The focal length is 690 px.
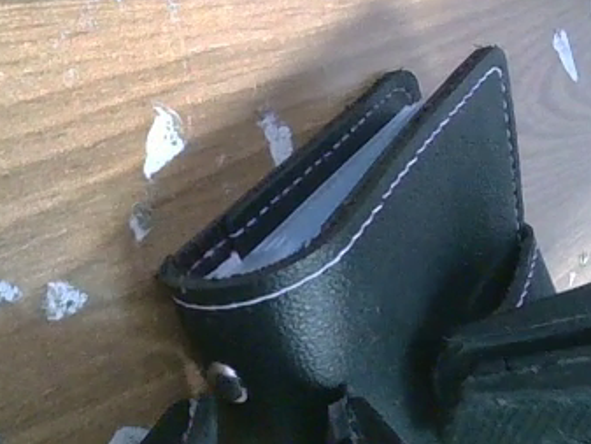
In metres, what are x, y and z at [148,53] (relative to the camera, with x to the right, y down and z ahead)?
(-0.020, -0.023, 0.091)

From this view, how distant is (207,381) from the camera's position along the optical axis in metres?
0.094

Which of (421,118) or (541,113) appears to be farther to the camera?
(541,113)

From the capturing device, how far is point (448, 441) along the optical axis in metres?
0.111

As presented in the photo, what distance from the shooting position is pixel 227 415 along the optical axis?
0.315ft

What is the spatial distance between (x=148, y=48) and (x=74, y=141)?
17mm

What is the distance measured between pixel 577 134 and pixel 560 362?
136 millimetres

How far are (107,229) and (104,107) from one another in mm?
15

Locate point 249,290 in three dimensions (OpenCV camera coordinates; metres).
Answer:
(-0.006, 0.008, 0.083)

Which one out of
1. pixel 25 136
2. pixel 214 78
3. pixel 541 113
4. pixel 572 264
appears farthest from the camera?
pixel 572 264

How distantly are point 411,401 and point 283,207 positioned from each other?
0.037m

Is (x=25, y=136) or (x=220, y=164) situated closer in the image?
(x=25, y=136)

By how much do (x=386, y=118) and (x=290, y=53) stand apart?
0.025 m

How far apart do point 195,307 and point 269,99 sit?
4.0cm

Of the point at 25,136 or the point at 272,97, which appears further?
the point at 272,97

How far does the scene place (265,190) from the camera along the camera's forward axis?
10.5 cm

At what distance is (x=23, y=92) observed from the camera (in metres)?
0.078

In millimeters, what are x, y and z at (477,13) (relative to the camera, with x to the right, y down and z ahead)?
(44, -50, 166)

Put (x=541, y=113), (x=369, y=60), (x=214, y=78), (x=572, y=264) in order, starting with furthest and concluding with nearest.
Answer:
1. (x=572, y=264)
2. (x=541, y=113)
3. (x=369, y=60)
4. (x=214, y=78)

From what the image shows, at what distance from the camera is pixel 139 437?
9.2cm

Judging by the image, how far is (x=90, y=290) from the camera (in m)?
0.086

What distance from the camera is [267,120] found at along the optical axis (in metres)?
0.110

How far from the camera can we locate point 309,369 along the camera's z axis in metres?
0.090
